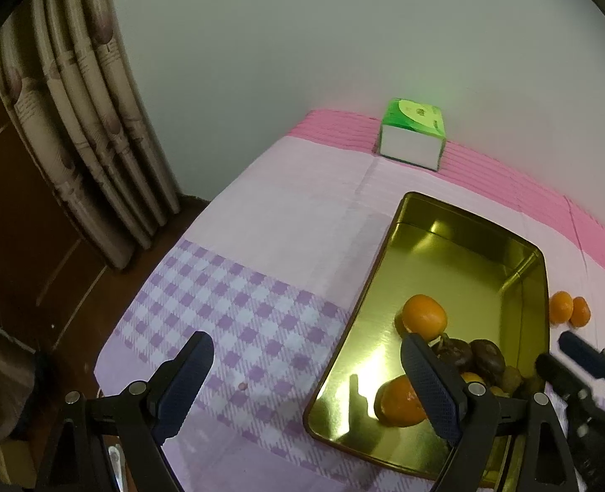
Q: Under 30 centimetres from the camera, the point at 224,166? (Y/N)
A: N
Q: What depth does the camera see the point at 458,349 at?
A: About 15.3 centimetres
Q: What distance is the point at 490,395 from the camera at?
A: About 5.7 centimetres
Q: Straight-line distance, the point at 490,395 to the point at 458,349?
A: About 11.4 centimetres
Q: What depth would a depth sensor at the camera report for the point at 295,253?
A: About 25.8 centimetres
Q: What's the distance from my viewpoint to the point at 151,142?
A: About 79.3 centimetres
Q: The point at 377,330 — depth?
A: About 20.2 centimetres
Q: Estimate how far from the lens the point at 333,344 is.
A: About 19.9 centimetres
